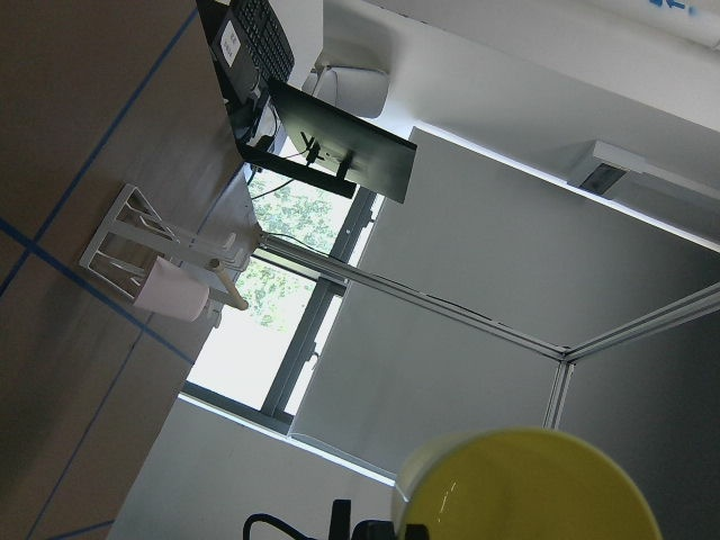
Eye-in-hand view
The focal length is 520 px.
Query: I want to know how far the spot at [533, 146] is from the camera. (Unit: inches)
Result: About 104.4 inches.
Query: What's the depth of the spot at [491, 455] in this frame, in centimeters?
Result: About 22.5 centimeters.
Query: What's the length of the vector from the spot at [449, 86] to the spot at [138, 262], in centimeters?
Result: About 201.0 centimeters.
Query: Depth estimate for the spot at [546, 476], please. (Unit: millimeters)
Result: About 229 millimeters.
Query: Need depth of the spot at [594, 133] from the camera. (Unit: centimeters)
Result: About 240.5 centimeters.
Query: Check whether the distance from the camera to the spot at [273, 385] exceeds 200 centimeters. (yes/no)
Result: Yes.
